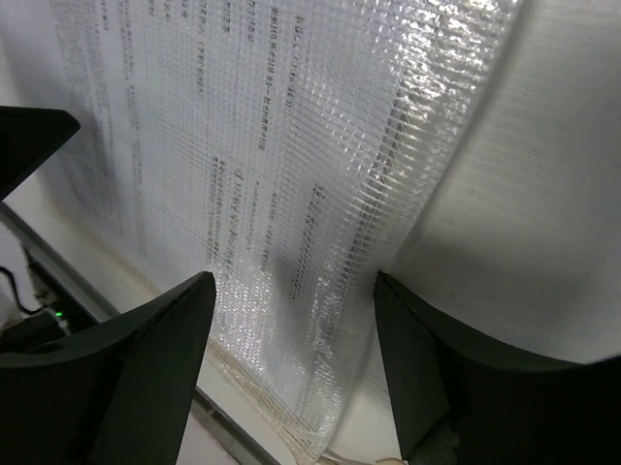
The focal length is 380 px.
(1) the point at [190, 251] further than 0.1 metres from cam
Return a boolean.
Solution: True
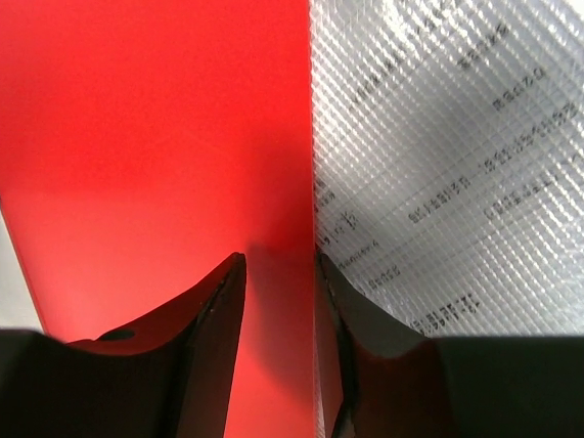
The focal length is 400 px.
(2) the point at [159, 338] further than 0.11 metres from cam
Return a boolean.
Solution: False
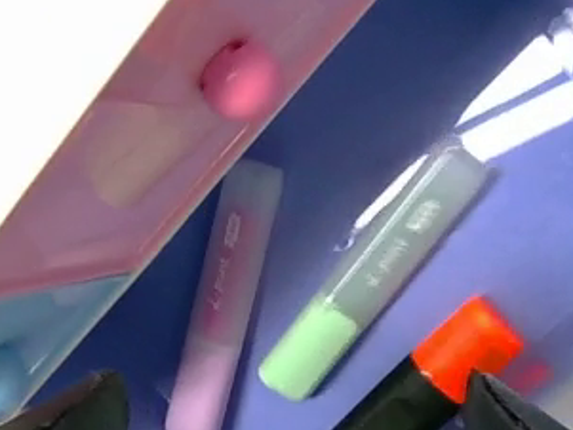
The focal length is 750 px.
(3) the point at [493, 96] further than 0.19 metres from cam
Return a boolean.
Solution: True
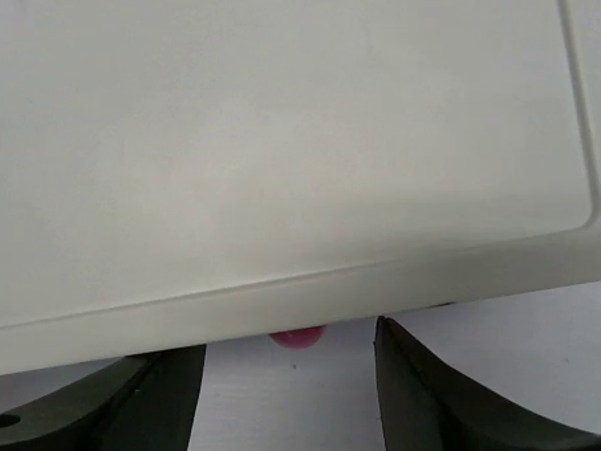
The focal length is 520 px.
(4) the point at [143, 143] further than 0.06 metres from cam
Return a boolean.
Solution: True
